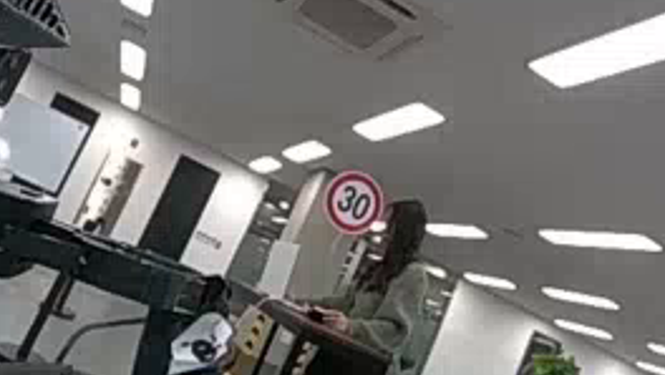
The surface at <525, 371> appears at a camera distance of 711.1cm.
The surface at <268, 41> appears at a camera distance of 409.2cm.
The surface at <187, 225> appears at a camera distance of 613.6cm.
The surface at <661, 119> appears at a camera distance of 323.1cm.
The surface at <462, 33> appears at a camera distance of 315.5cm.
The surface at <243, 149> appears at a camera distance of 705.3cm.
